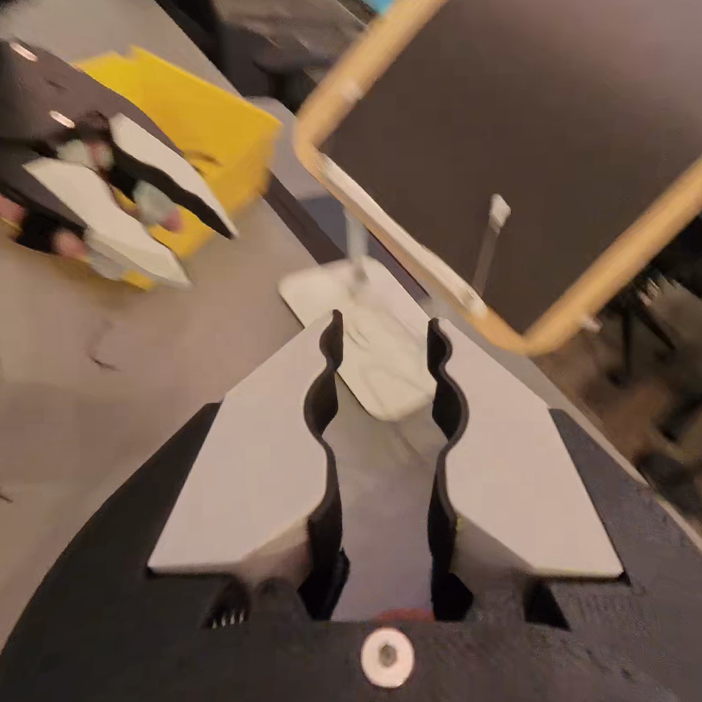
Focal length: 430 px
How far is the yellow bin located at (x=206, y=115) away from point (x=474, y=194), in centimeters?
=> The distance is about 44.7 centimeters.
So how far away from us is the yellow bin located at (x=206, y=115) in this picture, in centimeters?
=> I'd say 64.0 centimeters.
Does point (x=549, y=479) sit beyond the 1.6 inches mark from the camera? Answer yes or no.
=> yes
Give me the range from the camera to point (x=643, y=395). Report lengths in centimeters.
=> Roughly 171.3 centimeters from the viewpoint.
